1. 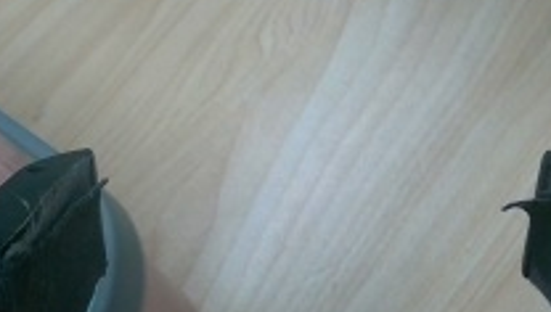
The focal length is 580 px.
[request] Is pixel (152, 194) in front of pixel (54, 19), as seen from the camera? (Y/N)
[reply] Y.
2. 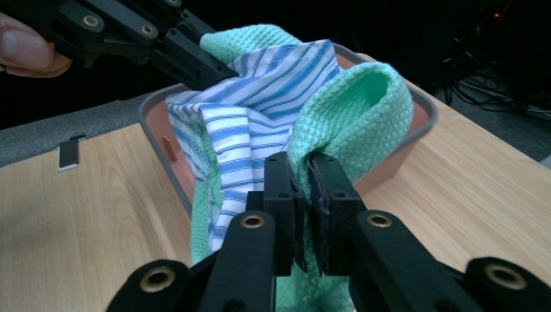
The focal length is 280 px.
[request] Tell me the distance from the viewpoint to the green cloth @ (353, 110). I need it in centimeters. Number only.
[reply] 10.0
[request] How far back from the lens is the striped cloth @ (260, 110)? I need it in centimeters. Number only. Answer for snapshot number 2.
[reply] 13.7
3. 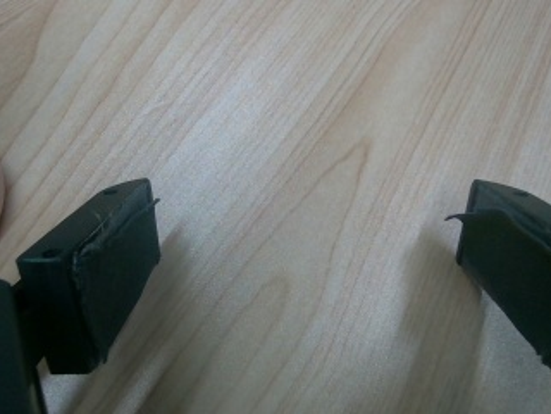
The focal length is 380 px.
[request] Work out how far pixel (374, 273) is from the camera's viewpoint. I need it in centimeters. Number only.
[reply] 9.9
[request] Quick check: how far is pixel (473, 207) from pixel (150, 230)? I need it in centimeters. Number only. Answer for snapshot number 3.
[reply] 7.6
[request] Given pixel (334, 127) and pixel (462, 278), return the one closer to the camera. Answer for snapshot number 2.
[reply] pixel (462, 278)
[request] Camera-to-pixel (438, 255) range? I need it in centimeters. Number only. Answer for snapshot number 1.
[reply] 20.1
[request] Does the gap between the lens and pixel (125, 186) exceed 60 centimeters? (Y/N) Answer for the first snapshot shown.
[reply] N.
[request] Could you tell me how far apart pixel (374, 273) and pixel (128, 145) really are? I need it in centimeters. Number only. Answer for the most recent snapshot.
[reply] 8.2
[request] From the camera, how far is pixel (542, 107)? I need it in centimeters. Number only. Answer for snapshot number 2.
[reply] 148.0
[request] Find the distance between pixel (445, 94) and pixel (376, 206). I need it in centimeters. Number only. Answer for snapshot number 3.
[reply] 5.0
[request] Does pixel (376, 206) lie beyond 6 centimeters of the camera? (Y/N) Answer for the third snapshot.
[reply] Y.
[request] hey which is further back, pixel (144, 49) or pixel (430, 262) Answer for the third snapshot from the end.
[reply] pixel (144, 49)
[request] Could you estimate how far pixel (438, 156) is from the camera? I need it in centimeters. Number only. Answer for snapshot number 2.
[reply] 36.8
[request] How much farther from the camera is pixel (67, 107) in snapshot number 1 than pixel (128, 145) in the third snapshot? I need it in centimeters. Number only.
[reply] 16.8
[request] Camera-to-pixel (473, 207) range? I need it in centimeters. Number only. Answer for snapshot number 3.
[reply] 8.8
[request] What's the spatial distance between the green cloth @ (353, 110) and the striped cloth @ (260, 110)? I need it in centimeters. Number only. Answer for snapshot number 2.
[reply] 5.1
